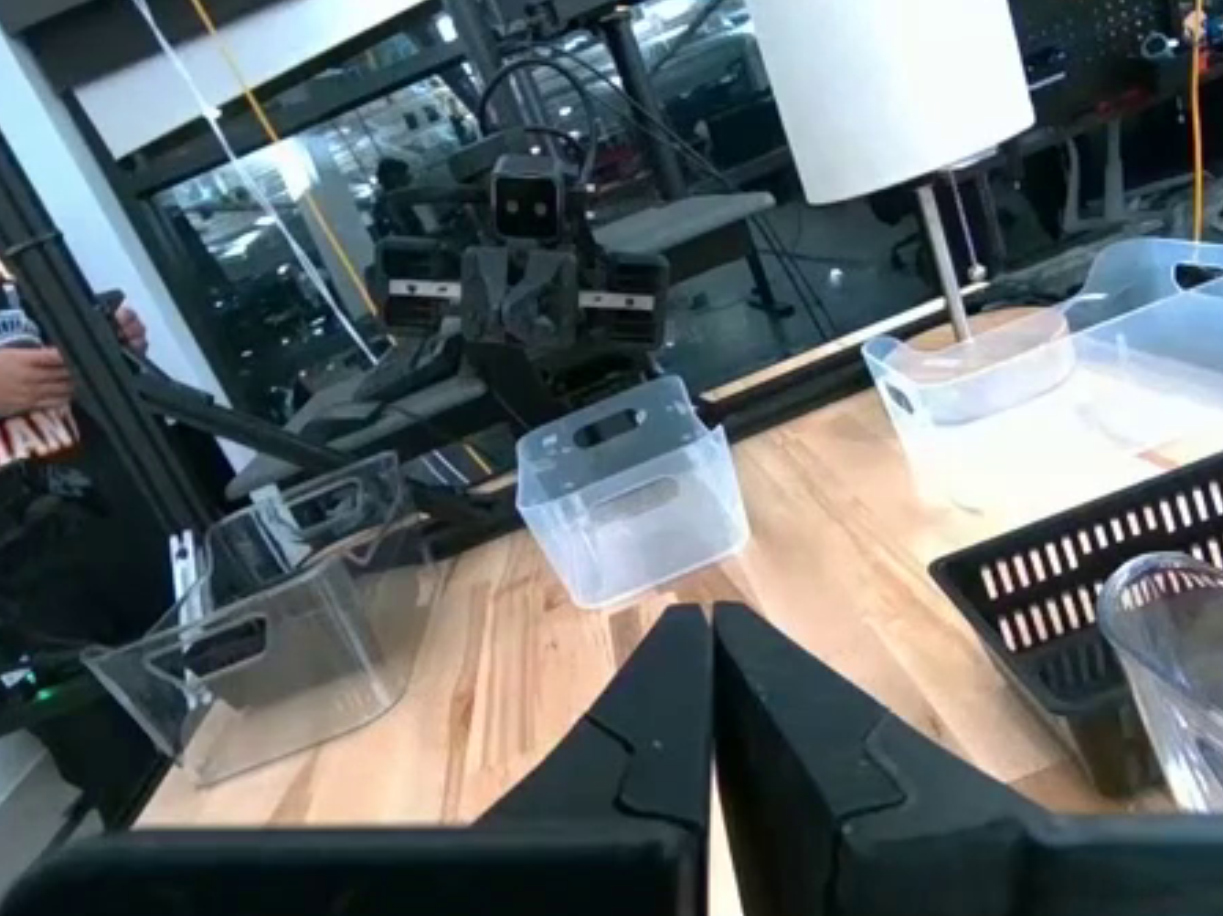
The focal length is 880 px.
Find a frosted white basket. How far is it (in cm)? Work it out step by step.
Position in the image: (632, 511)
Opposite edges: (535, 533), (729, 451)
Span in pixels = √((729 − 535)² + (533 − 451)²) = 211 px
Physical span ≈ 13.1 cm
Depth = focal length × physical span ÷ span in pixels = 880 × 13.1 ÷ 211 = 54.6 cm
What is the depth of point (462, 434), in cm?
115.9
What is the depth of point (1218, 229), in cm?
304.1
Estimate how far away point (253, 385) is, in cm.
389.9
